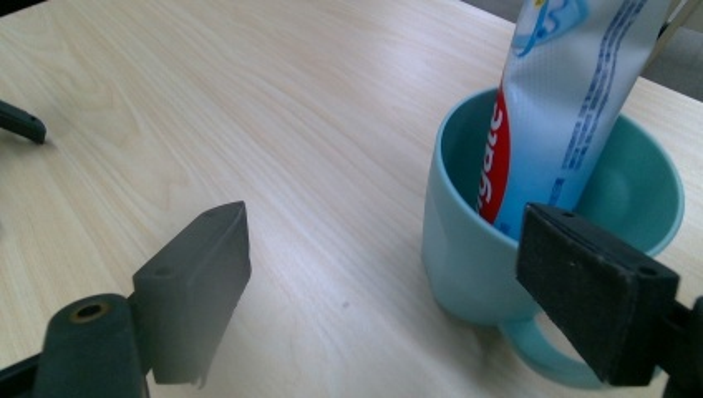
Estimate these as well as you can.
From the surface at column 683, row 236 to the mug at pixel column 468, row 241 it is 191 mm.
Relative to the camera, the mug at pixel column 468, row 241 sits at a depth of 131 mm.
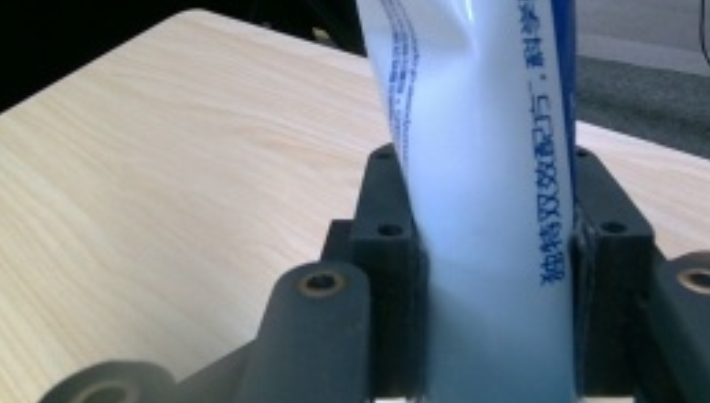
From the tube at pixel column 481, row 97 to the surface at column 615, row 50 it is 1592 mm.
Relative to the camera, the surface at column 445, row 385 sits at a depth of 77 mm.
